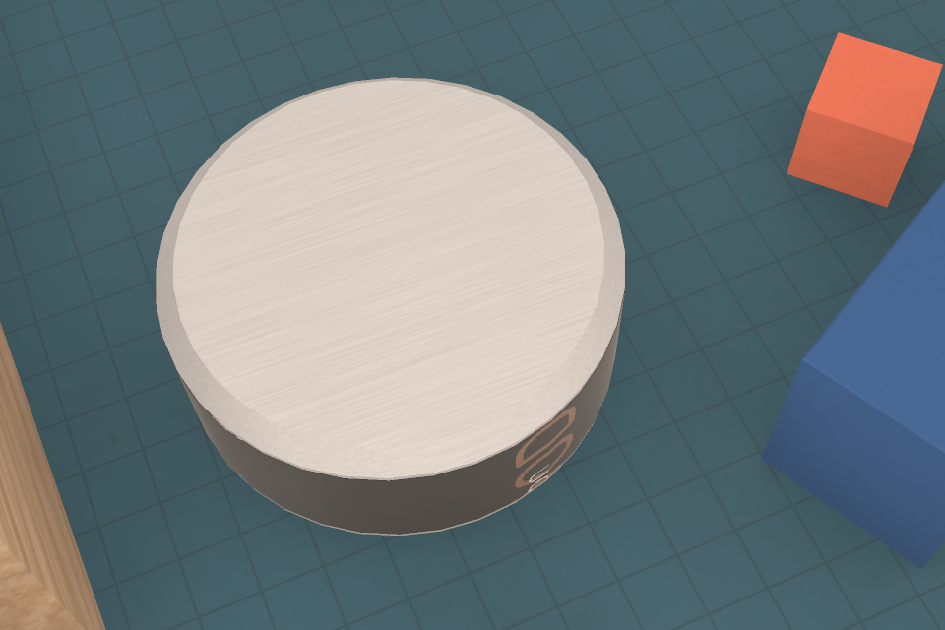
Prompt: Is the gap between the camera and the block at (x=863, y=119) smaller than 20 cm?
Options: No | Yes
Response: No

Prompt: What's the distance to the can at (x=394, y=303) from the camera position?
Options: 5.1 cm | 14.0 cm | 23.2 cm | 8.5 cm
Response: 23.2 cm

Prompt: What is the distance between the point at (x=542, y=243) and the block at (x=863, y=119), measured point to point?
Options: 7.6 cm | 14.4 cm | 27.5 cm | 52.2 cm
Response: 7.6 cm

Prompt: How far does the point at (x=226, y=379) sit from the can at (x=394, y=303)?
Options: 6.9 cm | 3.1 cm
Response: 3.1 cm

Prompt: Can you tell if the point at (x=224, y=472) is more than 47 cm away from the camera?
Options: Yes | No
Response: No

Prompt: If I'm looking through this camera, how far away is the point at (x=942, y=376)?
Options: 10.8 cm | 84.8 cm | 21.5 cm | 42.7 cm
Response: 21.5 cm

